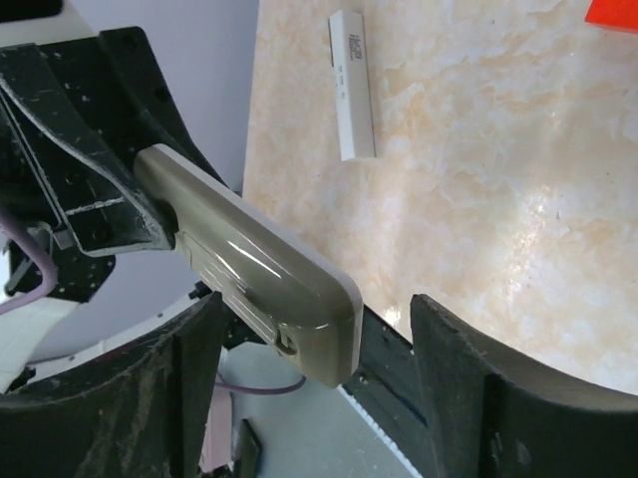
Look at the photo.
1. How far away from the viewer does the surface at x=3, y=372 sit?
37.3 cm.
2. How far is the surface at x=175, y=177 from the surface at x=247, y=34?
59.5 cm.
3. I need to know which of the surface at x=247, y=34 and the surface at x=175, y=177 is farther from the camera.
The surface at x=247, y=34.
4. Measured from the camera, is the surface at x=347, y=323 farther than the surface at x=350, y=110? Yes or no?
No.
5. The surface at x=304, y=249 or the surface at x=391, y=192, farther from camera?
The surface at x=391, y=192.
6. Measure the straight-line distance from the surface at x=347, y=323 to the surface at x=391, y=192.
32.7 cm.
